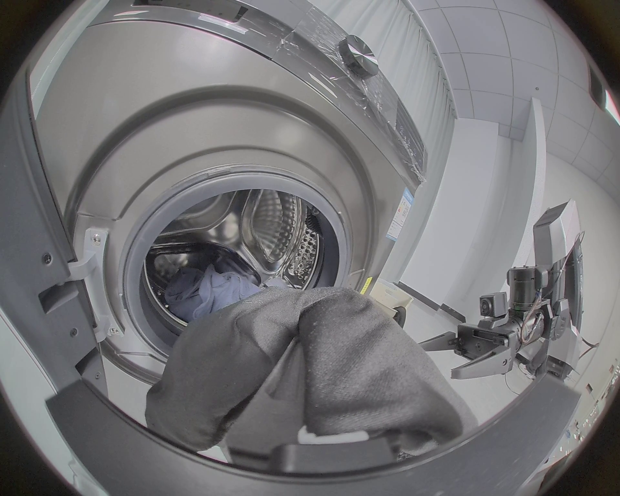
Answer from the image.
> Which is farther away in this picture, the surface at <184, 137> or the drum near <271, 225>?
The drum near <271, 225>
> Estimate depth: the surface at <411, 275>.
211.6 cm
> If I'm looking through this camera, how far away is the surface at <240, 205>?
40.6 cm
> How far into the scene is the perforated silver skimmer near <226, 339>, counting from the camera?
No perforated silver skimmer visible
